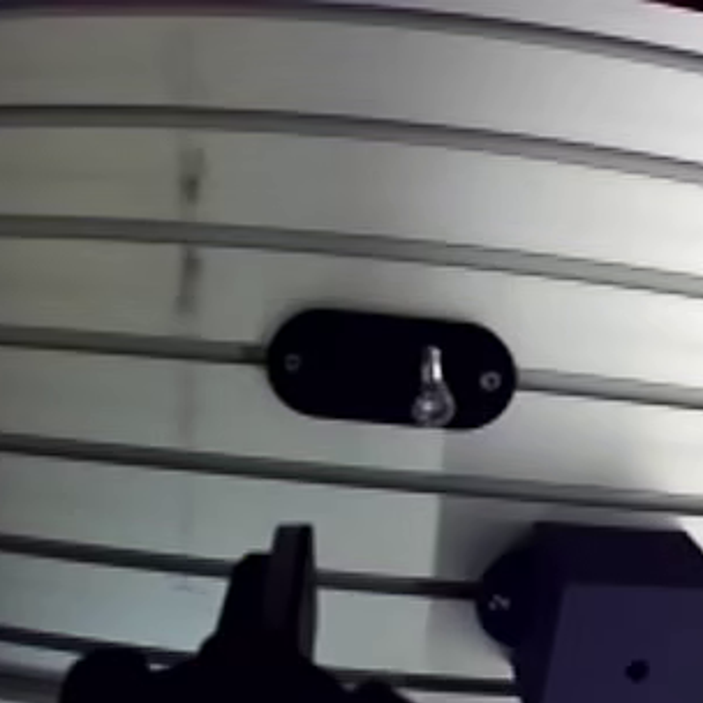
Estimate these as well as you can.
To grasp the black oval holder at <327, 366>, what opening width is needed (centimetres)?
About 4.5 centimetres across.
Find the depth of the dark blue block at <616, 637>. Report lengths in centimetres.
About 33.2 centimetres.
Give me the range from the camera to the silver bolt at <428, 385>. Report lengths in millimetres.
Its depth is about 351 millimetres.
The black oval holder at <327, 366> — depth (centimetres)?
36.6 centimetres.
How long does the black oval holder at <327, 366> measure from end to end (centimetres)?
10.7 centimetres.
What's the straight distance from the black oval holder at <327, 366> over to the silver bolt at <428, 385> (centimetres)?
approx 4.5 centimetres
